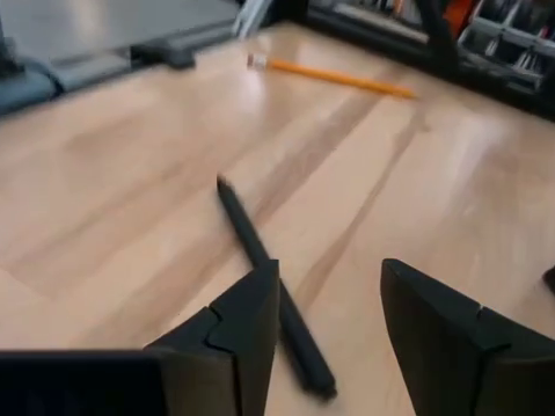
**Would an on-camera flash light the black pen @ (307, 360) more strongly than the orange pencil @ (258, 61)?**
Yes

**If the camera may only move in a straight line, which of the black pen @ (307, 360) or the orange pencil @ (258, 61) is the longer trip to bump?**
The orange pencil

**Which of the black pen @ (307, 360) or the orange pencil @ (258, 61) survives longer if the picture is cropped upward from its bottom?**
The orange pencil

